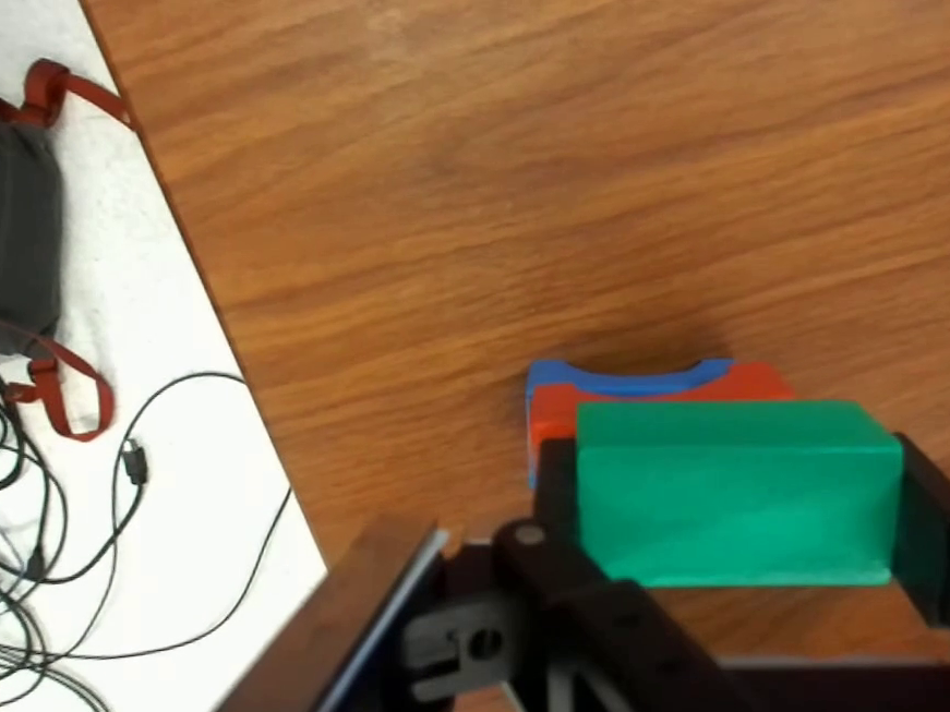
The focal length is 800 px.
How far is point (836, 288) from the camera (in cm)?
22.3
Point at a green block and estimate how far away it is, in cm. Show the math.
Pixel: (737, 492)
Opposite edges: (740, 401), (740, 584)
Size in the image = 584 - 401 = 183 px
True size ≈ 3.6 cm
Distance from the camera = focal length * true size / size in the image = 800 * 3.6 / 183 = 15.7 cm
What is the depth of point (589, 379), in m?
0.208
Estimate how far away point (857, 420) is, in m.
0.159
